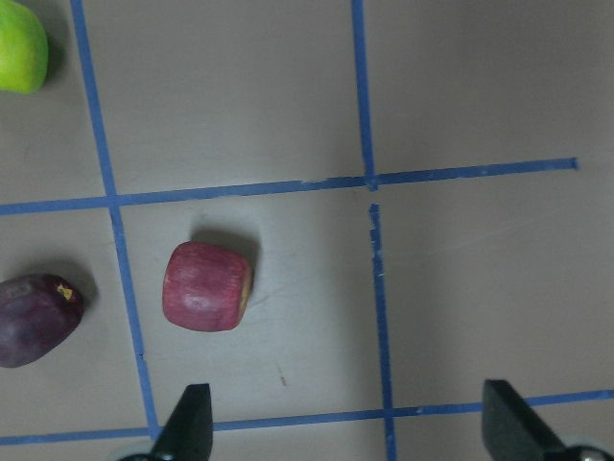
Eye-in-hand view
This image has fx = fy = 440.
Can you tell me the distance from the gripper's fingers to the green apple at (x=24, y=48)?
~35 centimeters

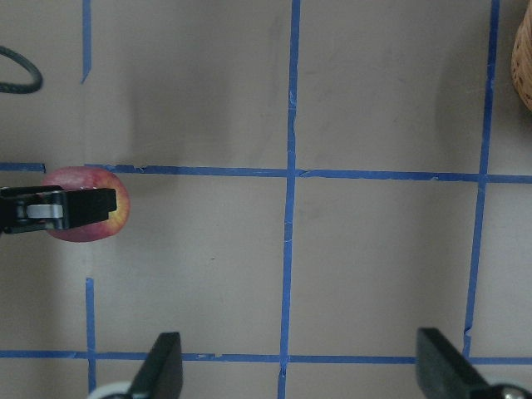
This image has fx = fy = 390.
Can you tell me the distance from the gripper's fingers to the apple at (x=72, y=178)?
~31 centimeters

